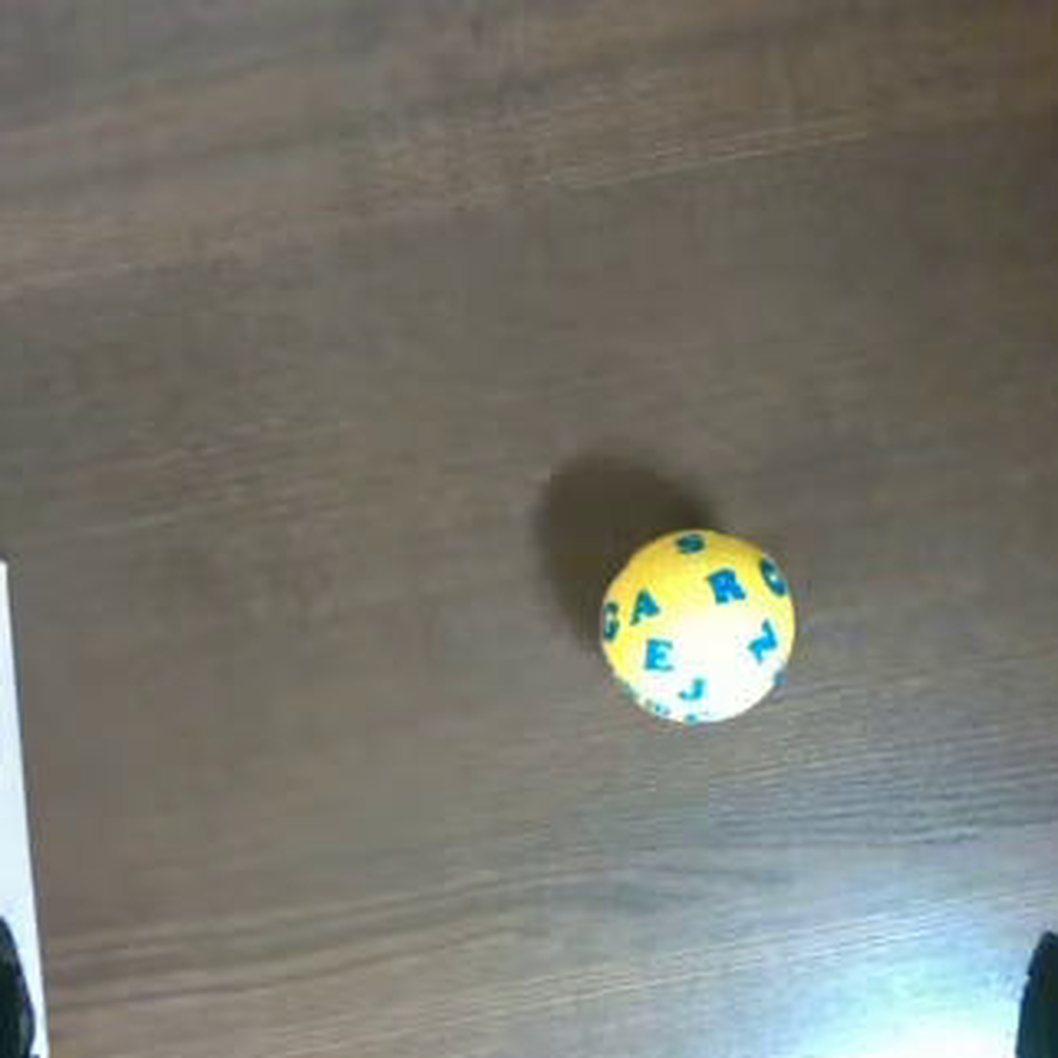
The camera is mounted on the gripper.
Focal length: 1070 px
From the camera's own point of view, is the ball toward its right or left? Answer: Right
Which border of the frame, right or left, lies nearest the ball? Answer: Right
